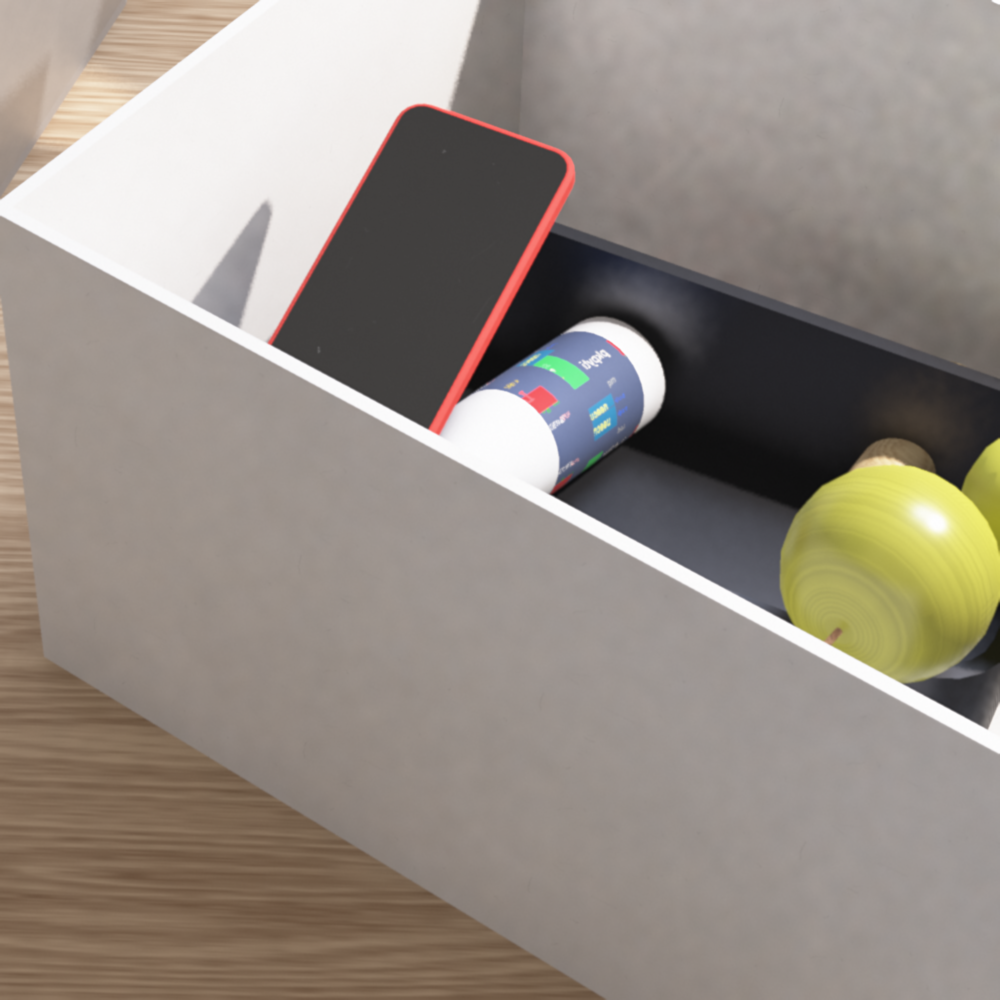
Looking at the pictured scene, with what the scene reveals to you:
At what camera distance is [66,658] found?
3.658 ft

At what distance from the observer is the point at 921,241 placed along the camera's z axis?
1.147 metres

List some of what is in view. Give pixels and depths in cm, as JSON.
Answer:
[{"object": "bottle", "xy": [562, 404], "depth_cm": 108.2}]

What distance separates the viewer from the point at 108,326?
0.965 meters

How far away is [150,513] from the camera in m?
1.018

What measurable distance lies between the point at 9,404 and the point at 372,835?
0.885 ft

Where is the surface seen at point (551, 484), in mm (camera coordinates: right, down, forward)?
(18, -6, 1078)

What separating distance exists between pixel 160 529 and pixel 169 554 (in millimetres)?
11

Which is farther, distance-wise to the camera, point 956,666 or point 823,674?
point 956,666

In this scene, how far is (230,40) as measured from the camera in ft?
3.380

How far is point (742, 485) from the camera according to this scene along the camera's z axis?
3.743ft

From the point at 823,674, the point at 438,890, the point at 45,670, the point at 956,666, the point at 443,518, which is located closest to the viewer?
the point at 823,674

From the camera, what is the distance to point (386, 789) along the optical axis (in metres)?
1.032

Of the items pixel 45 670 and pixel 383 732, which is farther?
pixel 45 670

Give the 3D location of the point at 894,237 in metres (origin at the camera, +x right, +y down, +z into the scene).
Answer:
(0.151, -0.100, 1.154)

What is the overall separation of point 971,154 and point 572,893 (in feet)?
1.033

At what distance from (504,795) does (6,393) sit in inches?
13.24

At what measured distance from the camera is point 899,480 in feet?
3.081
